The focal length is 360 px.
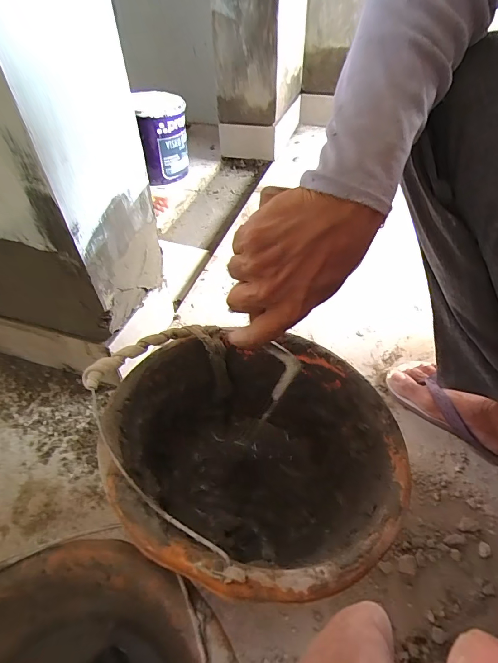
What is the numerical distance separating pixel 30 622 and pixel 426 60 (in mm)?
488

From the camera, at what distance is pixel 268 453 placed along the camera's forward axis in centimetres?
43.4

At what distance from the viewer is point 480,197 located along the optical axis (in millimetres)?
273

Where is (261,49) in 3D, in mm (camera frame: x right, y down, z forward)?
(33, -737, 948)

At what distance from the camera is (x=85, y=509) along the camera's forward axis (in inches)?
17.05

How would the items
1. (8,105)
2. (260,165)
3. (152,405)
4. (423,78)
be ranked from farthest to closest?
(260,165) → (152,405) → (8,105) → (423,78)

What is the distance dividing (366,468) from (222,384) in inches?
6.58

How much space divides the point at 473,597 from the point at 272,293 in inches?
15.17

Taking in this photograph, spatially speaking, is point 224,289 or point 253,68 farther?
point 253,68

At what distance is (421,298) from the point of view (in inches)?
25.98

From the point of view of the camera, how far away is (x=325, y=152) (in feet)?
0.81

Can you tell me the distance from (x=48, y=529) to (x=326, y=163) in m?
0.47

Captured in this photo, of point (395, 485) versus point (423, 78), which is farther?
point (395, 485)

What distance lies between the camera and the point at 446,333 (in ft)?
1.35

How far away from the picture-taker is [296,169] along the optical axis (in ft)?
3.55

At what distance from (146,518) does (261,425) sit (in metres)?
0.22

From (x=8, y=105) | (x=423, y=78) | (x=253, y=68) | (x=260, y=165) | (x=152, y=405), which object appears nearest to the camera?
(x=423, y=78)

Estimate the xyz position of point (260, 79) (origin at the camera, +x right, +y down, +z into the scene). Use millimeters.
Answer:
(30, -691, 992)

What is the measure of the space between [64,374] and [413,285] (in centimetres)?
60.9

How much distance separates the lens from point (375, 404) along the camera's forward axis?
0.34 m

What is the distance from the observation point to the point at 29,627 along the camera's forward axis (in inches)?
11.02

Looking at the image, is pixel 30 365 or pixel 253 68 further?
pixel 253 68

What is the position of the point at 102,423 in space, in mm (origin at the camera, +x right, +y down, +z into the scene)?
(-121, 76, 300)
